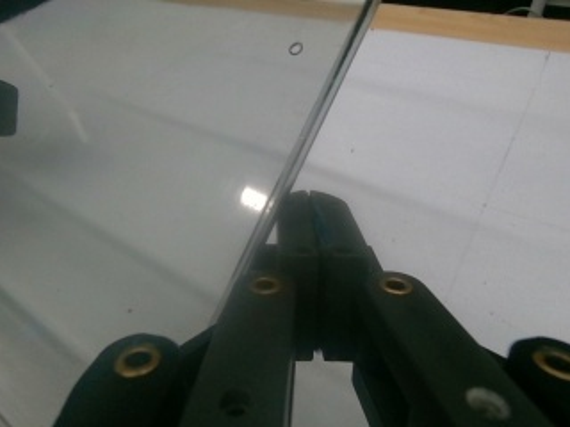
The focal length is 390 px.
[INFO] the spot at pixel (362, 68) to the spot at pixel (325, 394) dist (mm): 211
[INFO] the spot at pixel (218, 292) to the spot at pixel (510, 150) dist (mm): 155
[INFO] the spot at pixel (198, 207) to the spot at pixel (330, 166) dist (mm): 69
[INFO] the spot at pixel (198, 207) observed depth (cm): 18.7
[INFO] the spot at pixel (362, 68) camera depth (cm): 26.1
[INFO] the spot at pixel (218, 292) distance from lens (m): 0.153
